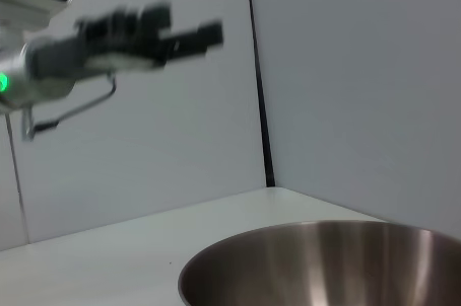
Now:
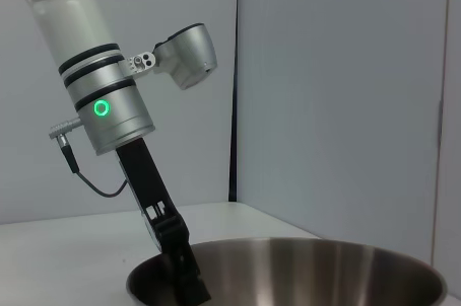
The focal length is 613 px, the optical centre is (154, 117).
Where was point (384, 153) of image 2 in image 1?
[418, 121]
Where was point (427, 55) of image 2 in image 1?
[449, 18]
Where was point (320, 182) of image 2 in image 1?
[356, 158]
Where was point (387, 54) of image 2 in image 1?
[408, 21]
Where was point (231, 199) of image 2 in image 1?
[269, 183]
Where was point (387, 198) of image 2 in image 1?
[427, 166]
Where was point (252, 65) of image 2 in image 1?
[272, 48]
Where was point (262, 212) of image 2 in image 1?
[302, 193]
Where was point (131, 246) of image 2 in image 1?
[176, 245]
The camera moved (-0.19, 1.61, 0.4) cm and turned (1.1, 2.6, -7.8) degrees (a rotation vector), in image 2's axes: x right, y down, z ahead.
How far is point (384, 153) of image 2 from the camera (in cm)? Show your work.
In image 1: (418, 121)
Lens distortion: small
Without the rotation = (418, 121) rotated by (-1.1, -2.6, 7.8) degrees = (382, 166)
Shift in y = 166 - 153 = 13 px
Pixels from centre = 166 - 117 = 49 px
Depth = (focal length * move down - pixels from centre * move ahead) / shift = (613 * 1.61 - 49 * 0.4) / 13 = (986.93 - 19.6) / 13 = 967.33 / 13 = 74.4 cm
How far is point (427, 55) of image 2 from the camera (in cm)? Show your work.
In image 1: (449, 18)
Lens distortion: small
Without the rotation = (449, 18) rotated by (-1.1, -2.6, 7.8) degrees = (424, 70)
Shift in y = 70 - 55 = 15 px
Pixels from centre = 70 - 117 = -47 px
Depth = (focal length * move down - pixels from centre * move ahead) / shift = (613 * 1.61 - (-47) * 0.4) / 15 = (986.93 - (-18.8)) / 15 = 1005.73 / 15 = 67.0 cm
